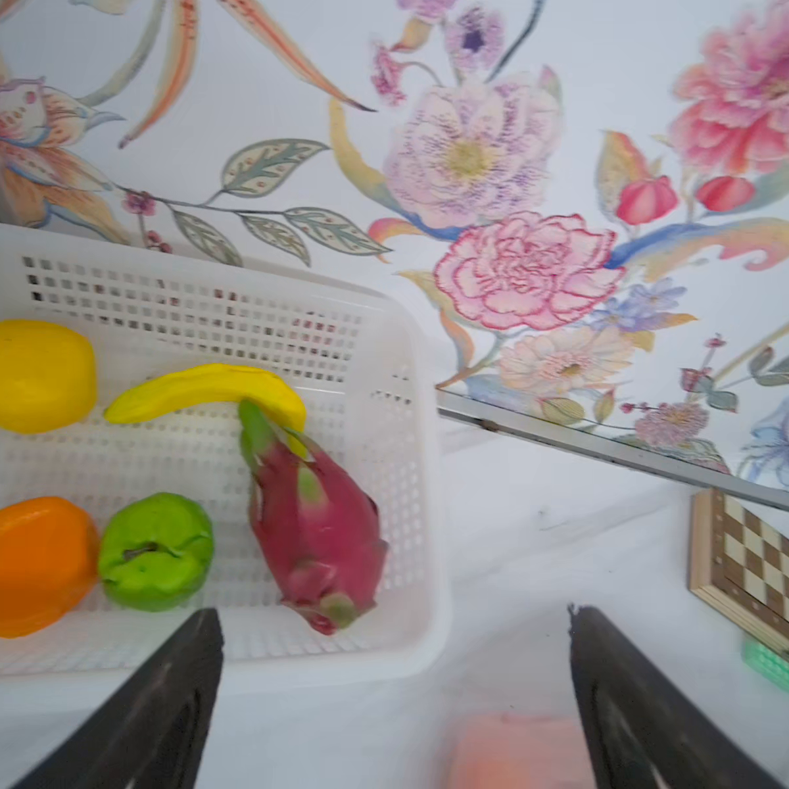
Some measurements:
**Question:** Viewed upside down, would the orange @ (24, 560) look lower in the photo than the yellow fruit @ (33, 371)?
**Answer:** no

**Question:** Would the yellow fruit @ (33, 371) mostly fit inside a crop of the image's right half?
**Answer:** no

